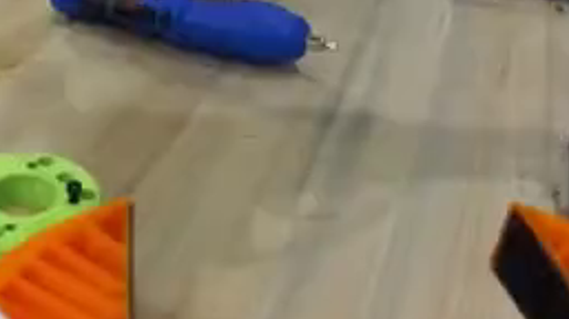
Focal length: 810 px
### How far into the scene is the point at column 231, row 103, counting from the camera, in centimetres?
57.6 centimetres

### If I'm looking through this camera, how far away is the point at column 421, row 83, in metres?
0.651 metres

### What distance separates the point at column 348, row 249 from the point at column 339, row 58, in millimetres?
239 millimetres

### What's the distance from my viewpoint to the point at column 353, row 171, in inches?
20.8 inches

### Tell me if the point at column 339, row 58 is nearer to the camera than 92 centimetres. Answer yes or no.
yes

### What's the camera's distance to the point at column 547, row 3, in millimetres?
833 millimetres

